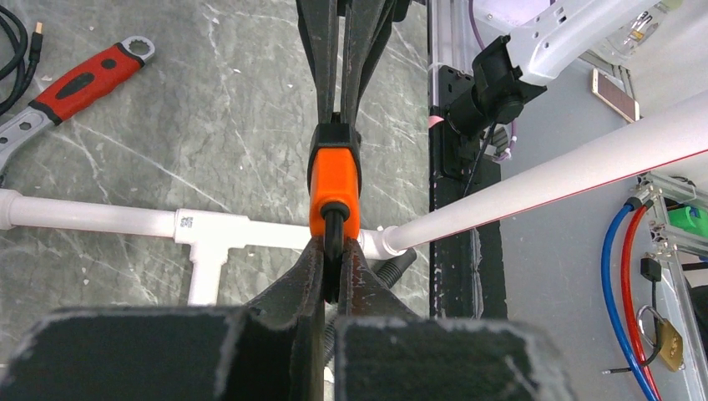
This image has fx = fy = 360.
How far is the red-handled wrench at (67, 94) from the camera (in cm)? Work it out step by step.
True span ≈ 3.4 cm
Opposite edges: (57, 80), (79, 110)
Span in pixels = sqrt((79 - 57)^2 + (110 - 80)^2) = 37 px
Depth = focal length * true span / span in pixels = 360 * 3.4 / 37 = 33.1 cm
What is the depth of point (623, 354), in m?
0.557
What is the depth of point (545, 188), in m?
0.220
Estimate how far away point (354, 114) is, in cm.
17.1
